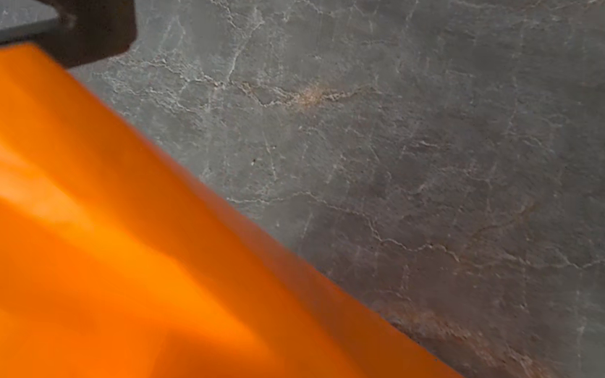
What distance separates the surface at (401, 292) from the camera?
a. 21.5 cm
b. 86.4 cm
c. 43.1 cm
a
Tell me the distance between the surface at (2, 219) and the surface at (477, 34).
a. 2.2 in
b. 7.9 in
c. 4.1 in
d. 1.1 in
b
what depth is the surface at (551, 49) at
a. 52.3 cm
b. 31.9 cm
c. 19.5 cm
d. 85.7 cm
c
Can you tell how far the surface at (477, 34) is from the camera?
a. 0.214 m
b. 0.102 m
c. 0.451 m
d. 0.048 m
a
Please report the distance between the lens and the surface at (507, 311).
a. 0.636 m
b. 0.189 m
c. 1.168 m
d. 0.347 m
b
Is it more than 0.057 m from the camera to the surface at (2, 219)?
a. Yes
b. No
a
